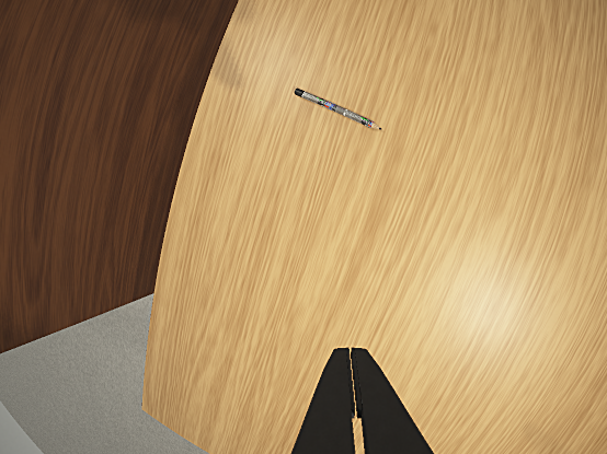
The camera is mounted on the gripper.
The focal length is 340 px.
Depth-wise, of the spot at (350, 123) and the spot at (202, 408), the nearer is the spot at (350, 123).
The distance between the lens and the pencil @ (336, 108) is thirty-eight centimetres.
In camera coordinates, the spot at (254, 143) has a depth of forty-two centimetres.
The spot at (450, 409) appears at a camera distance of thirty-eight centimetres.
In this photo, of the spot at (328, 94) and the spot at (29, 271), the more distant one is the spot at (29, 271).
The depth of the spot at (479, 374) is thirty-six centimetres.
